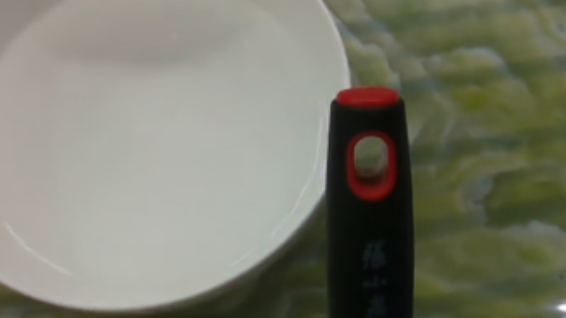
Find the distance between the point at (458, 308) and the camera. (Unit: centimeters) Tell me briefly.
The point at (458, 308) is at a depth of 38.8 centimeters.
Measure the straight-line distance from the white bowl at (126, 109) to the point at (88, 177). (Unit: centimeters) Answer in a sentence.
A straight line from the white bowl at (126, 109) to the point at (88, 177) would be 4.0 centimeters long.
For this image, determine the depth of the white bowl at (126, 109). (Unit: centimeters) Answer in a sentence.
In this image, the depth of the white bowl at (126, 109) is roughly 40.4 centimeters.
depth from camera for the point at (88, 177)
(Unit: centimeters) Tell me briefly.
The depth of the point at (88, 177) is 39.0 centimeters.
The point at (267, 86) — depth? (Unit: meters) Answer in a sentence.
Looking through the camera, the point at (267, 86) is about 0.393 meters away.
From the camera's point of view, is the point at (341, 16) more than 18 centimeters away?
Yes
